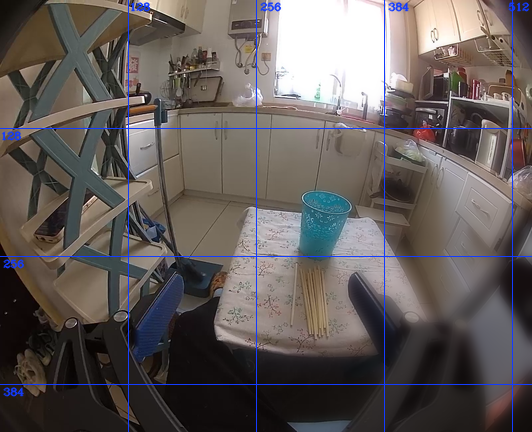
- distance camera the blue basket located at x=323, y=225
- Approximately 0.49 metres
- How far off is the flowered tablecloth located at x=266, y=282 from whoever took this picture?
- Approximately 0.47 metres
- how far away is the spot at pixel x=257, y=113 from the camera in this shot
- Approximately 1.32 metres
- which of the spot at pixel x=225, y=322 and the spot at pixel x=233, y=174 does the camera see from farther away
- The spot at pixel x=233, y=174
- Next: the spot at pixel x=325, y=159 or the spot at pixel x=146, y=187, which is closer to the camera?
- The spot at pixel x=146, y=187
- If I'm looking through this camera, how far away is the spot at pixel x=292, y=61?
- Approximately 1.50 metres
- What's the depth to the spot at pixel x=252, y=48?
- Approximately 1.44 metres
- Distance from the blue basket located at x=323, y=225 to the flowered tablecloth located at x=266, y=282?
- Approximately 0.20 metres
